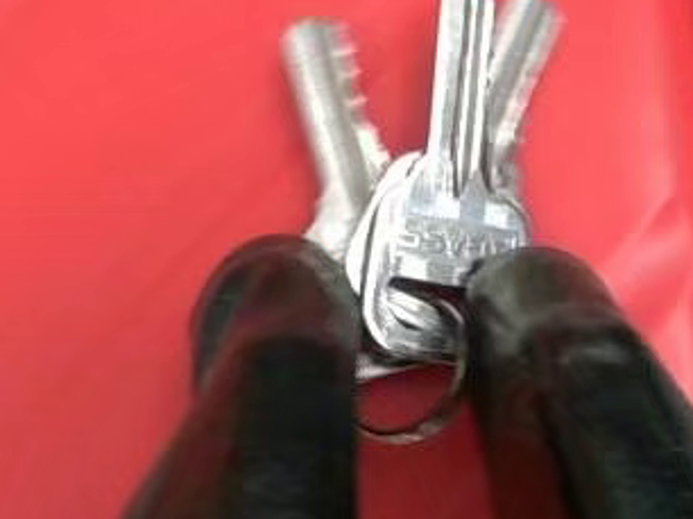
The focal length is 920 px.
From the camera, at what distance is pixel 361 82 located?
0.398 ft

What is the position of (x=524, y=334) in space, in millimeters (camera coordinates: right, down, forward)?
(16, 7, 81)

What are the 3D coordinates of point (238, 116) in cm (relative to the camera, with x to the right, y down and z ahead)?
(-1.4, -1.9, 12.1)

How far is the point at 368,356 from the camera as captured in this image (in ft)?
0.338

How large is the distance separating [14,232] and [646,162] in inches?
3.14

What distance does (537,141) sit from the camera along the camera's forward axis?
0.368ft

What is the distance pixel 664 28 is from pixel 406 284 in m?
0.049

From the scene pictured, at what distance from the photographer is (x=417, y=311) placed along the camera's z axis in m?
0.104

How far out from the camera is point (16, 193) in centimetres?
12.1

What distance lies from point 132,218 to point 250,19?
0.108ft

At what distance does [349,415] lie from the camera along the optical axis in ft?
0.217

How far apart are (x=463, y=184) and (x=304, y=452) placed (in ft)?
0.178

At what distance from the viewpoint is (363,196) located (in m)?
0.112

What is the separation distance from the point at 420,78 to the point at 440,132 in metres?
0.012

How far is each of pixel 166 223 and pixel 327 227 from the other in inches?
0.85

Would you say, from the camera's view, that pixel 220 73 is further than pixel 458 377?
Yes

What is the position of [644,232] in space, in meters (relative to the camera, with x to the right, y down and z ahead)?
(0.035, -0.003, 0.105)

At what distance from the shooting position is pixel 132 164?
0.398ft

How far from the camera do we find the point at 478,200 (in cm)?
10.9
